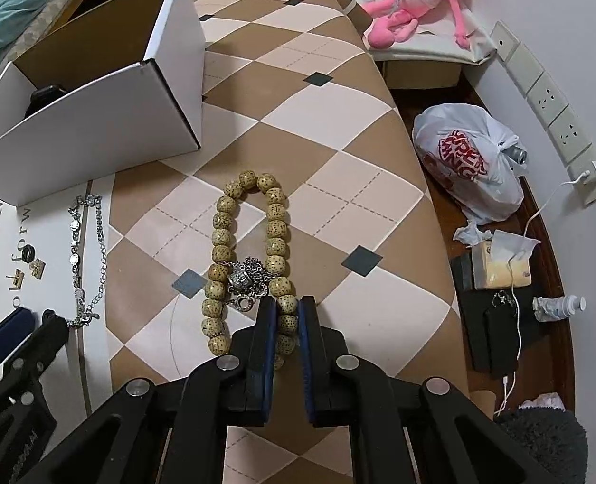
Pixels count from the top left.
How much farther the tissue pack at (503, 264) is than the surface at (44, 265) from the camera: 329 mm.
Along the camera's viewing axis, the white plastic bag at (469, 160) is 448 mm out.
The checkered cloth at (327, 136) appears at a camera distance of 155 mm.
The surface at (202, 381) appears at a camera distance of 66 mm.
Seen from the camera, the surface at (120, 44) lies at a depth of 163 mm.
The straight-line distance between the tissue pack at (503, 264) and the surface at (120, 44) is 657 mm.
